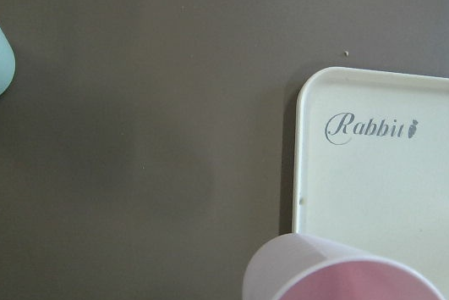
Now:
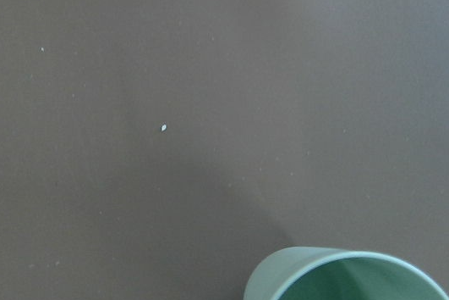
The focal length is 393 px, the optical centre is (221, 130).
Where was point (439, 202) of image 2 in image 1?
[153, 21]
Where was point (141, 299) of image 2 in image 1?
out of view
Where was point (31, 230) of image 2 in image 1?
out of view
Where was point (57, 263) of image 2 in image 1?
out of view
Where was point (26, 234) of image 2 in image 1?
out of view
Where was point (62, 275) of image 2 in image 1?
out of view
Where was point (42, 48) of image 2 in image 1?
out of view
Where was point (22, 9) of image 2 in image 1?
out of view
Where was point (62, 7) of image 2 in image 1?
out of view
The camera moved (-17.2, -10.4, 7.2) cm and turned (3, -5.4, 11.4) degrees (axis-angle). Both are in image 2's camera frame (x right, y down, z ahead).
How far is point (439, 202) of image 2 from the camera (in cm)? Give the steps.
Match in image 1: (153, 21)
Lens distortion: small
Corrected for the turn = (153, 21) rotated by (-3, 5.4, -11.4) degrees = (173, 56)
Shift in x = 173 - 439 = -266 px
Pixels from centre = 173 - 221 = -48 px
Depth = (focal length * move right - pixels from centre * move ahead) / shift = (393 * (-17.2) - (-48) * 7.2) / (-266) = (-6759.6 - (-345.6)) / (-266) = -6414 / (-266) = 24.1 cm
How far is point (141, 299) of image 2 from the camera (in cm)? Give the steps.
Match in image 1: out of view, so can't triangulate
Depth by eye ≈ 21.8 cm
